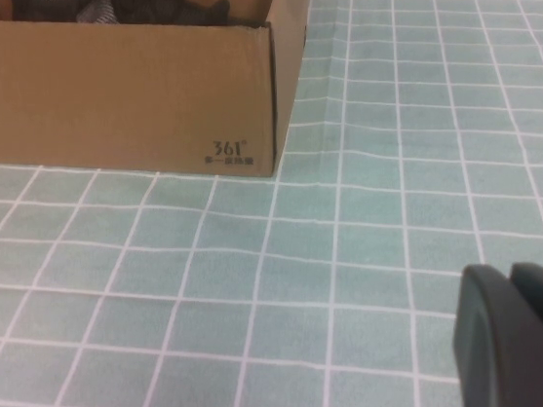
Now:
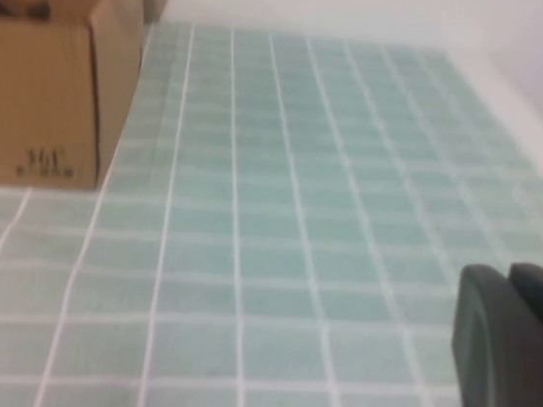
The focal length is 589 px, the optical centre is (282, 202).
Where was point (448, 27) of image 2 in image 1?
out of view
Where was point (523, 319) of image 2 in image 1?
on the gripper
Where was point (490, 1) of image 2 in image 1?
out of view
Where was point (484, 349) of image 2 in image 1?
on the gripper
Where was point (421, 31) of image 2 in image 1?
out of view
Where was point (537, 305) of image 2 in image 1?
on the gripper
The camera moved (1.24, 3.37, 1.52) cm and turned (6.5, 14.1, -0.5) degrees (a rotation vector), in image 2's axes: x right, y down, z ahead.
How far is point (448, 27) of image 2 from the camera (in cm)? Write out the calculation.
In image 1: out of view, so can't triangulate
Estimated depth ≈ 63.9 cm
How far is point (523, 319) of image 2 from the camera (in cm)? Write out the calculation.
In image 1: it moves with the camera, so can't triangulate
Estimated depth ≈ 9.4 cm
